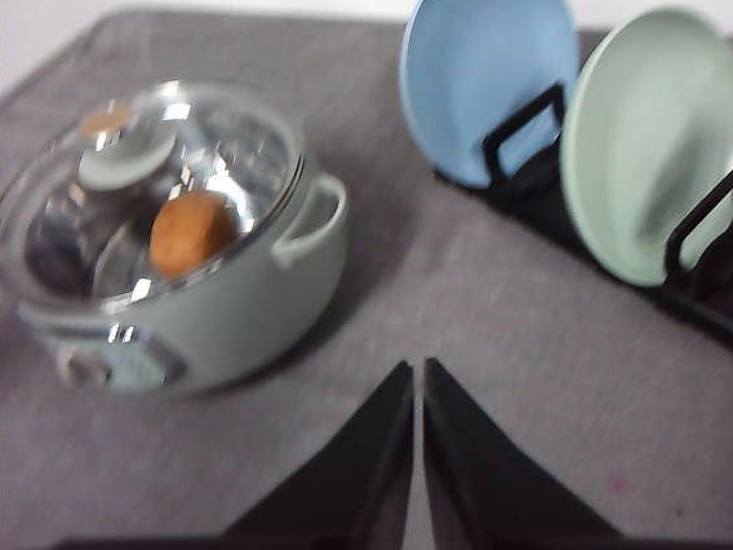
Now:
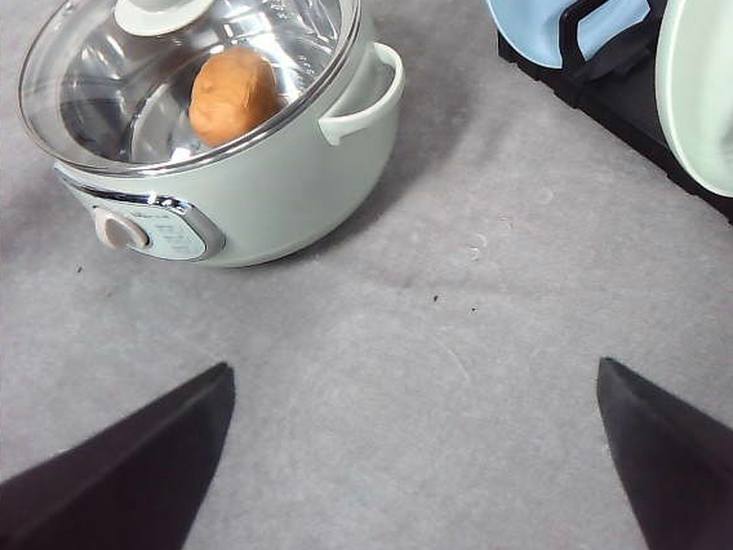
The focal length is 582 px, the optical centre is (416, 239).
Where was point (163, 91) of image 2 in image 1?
[122, 234]
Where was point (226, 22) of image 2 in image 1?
[182, 170]
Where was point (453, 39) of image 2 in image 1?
[394, 166]
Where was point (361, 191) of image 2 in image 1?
[317, 309]
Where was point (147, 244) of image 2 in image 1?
[108, 378]
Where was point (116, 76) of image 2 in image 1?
[79, 223]
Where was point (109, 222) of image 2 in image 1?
[70, 360]
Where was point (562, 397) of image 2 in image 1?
hidden
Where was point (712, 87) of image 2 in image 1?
[617, 190]
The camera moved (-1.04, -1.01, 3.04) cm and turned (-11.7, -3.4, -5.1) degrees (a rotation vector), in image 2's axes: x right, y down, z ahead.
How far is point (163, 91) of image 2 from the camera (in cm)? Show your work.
In image 1: (122, 234)
Lens distortion: small
With the camera's turn undone = (122, 234) rotated by (11.7, 3.4, 5.1) degrees = (164, 90)
Disparity in x = 164 - 163 = 1 px, too small to triangulate
Depth ≈ 50.9 cm
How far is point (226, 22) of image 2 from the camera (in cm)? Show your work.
In image 1: (182, 170)
Lens distortion: small
With the camera's turn undone = (182, 170) rotated by (11.7, 3.4, 5.1) degrees = (223, 28)
Disparity in y = 28 - 22 = 6 px, too small to triangulate
Depth ≈ 49.1 cm
